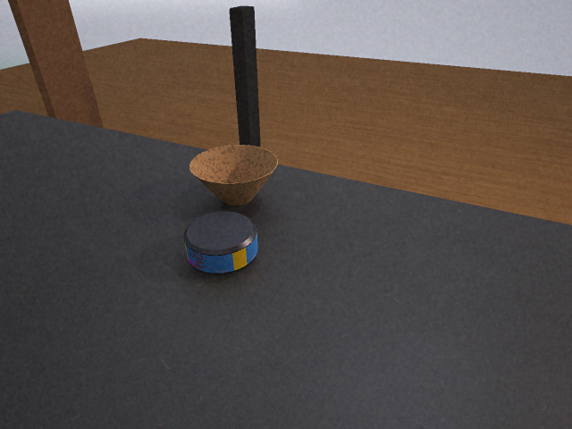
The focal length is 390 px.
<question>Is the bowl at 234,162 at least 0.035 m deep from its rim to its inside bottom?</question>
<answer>Yes.</answer>
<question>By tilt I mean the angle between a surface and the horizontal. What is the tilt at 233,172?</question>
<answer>~56°.</answer>
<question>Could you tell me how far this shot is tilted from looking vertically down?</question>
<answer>~57°.</answer>
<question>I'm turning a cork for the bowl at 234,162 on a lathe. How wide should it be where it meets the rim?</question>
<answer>~0.122 m.</answer>
